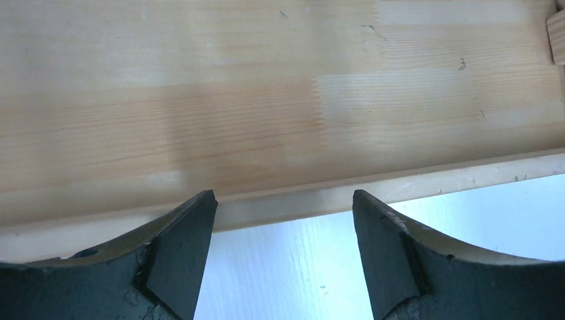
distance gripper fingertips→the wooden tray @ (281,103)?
About 89 millimetres from the wooden tray @ (281,103).
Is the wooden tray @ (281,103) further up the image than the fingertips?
Yes.
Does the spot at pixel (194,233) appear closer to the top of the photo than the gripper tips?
No.
